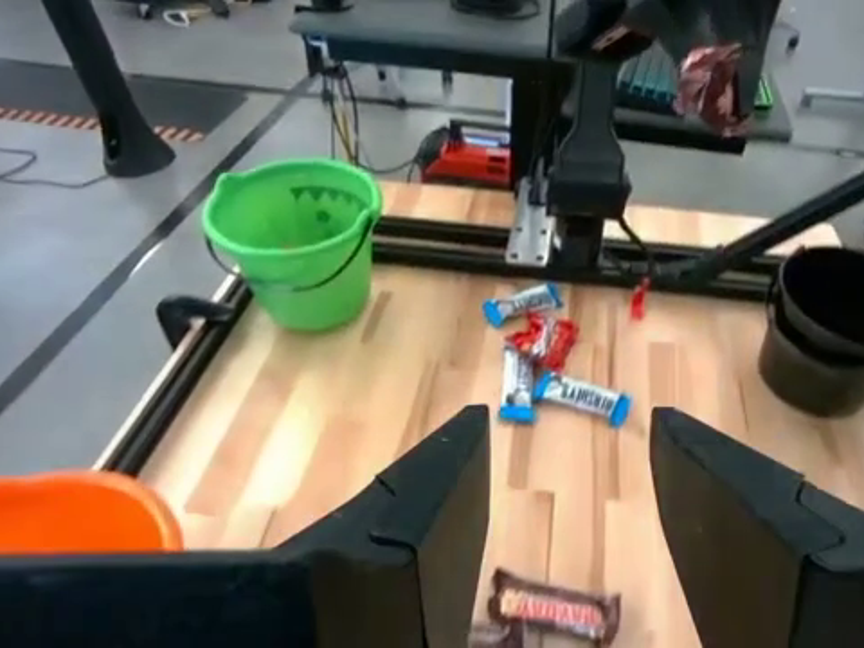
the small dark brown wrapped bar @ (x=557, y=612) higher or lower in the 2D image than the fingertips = lower
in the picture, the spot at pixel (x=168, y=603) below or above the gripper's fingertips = below
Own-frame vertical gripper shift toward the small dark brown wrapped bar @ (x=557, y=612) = down
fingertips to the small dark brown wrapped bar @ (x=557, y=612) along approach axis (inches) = 8.9
